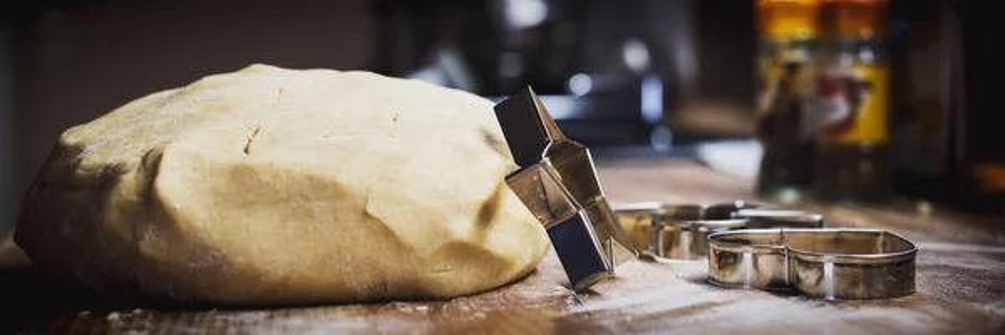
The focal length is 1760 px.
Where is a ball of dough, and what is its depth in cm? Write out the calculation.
Position in the image: (287, 191)
Opposite edges: (25, 196), (508, 191)
Size in the image = sqrt((508 - 25)^2 + (196 - 191)^2) = 483 px
Real size ≈ 14.2 cm
Depth = focal length * real size / size in the image = 1760 * 14.2 / 483 = 51.7 cm
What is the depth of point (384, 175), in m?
0.517
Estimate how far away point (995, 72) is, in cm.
76.2
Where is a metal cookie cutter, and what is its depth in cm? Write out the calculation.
Position in the image: (814, 262)
Opposite edges: (709, 257), (913, 267)
Size in the image = sqrt((913 - 709)^2 + (267 - 257)^2) = 204 px
Real size ≈ 6.2 cm
Depth = focal length * real size / size in the image = 1760 * 6.2 / 204 = 53.5 cm
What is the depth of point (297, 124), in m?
0.532
